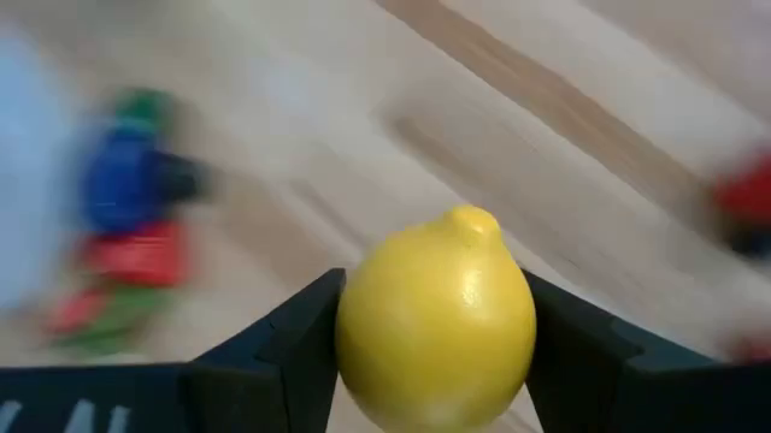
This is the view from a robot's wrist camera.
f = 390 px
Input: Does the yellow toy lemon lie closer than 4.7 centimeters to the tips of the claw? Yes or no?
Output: yes
